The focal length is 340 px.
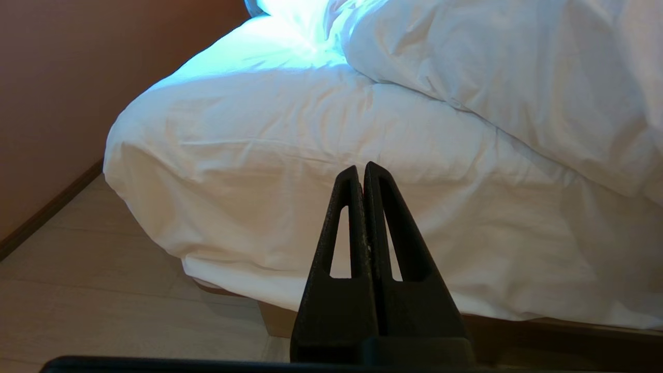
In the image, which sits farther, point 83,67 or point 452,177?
point 83,67

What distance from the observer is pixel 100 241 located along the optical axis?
104.8 centimetres

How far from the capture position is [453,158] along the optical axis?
1.263 ft

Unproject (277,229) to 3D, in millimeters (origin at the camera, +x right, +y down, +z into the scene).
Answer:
(-78, 55, 483)

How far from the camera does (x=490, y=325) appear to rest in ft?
2.055

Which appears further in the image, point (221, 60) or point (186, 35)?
point (186, 35)

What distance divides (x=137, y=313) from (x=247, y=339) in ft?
1.015

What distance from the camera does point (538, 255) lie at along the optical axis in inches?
16.45

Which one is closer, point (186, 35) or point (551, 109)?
point (551, 109)

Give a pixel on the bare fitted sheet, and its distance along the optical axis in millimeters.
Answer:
[290,156], 417 millimeters

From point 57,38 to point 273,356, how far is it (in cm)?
126.3

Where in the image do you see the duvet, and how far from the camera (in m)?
(492, 83), 0.367 m

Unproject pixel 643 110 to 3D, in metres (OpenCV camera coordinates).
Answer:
(0.249, -0.065, 0.271)

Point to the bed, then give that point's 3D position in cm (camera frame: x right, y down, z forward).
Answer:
[276,186], at (-7.2, -0.5, 44.2)

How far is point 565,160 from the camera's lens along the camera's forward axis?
34.2 centimetres

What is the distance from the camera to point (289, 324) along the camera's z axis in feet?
2.439

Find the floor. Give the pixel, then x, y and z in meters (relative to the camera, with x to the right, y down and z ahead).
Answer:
(104, 300), at (-0.605, 0.292, 0.890)

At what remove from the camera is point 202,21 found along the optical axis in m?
1.938

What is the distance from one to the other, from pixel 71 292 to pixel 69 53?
840 millimetres

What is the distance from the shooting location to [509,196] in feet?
1.265

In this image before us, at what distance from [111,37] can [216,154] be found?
4.275 ft
